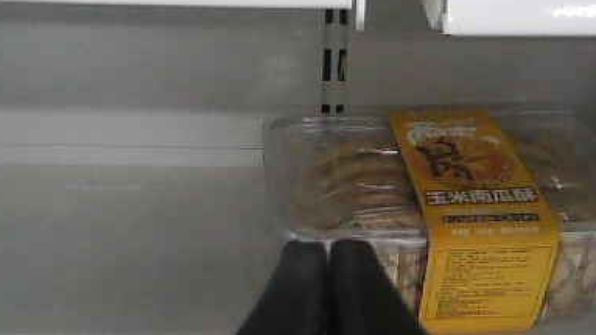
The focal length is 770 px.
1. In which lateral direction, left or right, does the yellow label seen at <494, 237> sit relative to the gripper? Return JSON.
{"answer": "right"}
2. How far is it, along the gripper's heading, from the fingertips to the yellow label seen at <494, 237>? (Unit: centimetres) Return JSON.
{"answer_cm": 26.0}
